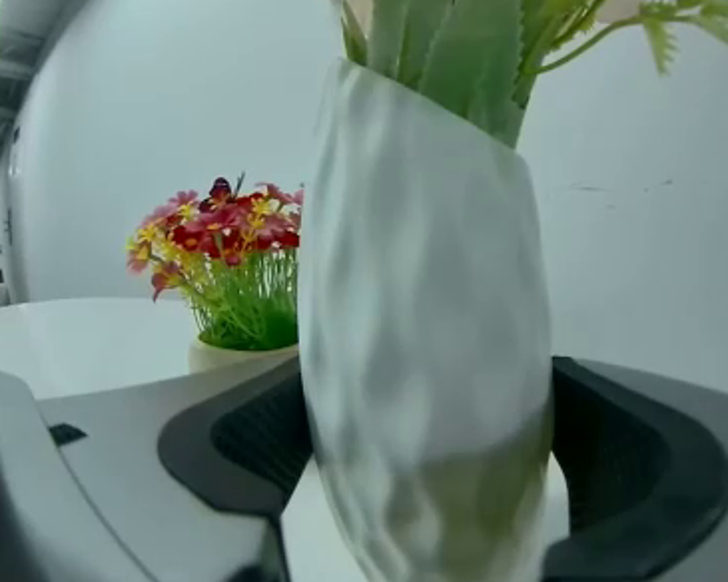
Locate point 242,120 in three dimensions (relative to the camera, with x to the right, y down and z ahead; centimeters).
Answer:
(-24.2, -30.0, 50.6)

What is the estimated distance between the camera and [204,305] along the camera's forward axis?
20.0cm

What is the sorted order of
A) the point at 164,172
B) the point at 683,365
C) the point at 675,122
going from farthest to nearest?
the point at 164,172, the point at 683,365, the point at 675,122

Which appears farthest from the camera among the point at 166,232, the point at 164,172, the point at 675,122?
the point at 164,172

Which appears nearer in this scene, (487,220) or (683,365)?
(487,220)

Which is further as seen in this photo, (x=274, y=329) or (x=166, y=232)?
(x=274, y=329)

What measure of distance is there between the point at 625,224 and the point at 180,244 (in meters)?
0.444

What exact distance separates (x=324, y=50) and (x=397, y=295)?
1.707 ft

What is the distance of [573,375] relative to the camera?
0.194 ft

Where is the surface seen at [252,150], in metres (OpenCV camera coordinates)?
(-0.211, -0.240, 0.507)

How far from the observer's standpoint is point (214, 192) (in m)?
0.181

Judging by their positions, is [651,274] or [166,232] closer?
[166,232]

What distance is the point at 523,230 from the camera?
0.056 metres

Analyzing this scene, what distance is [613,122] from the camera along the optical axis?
0.817ft

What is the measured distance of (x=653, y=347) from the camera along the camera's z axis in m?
0.293

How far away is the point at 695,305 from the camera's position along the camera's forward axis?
253 mm

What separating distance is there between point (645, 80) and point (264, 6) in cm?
68.3

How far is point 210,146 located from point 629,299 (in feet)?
2.518

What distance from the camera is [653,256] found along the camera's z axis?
0.881ft

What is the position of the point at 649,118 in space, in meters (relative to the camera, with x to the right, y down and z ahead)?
(0.351, -0.202, 0.224)

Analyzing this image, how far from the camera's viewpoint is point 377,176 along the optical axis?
52mm

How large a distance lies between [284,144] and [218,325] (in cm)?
37.1

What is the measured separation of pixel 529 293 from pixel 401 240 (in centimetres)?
3.0
